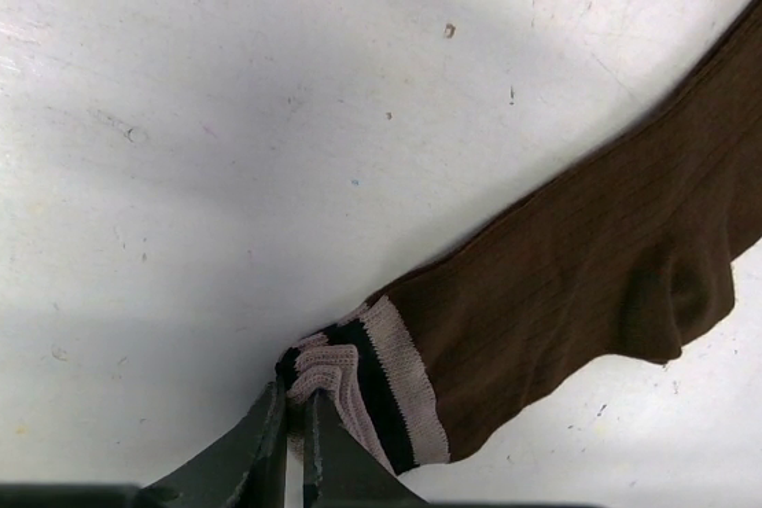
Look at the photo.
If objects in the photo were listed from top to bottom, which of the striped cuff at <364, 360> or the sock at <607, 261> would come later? the striped cuff
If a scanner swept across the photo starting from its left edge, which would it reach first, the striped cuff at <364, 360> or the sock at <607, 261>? the striped cuff
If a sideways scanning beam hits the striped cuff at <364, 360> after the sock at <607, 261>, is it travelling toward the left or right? left
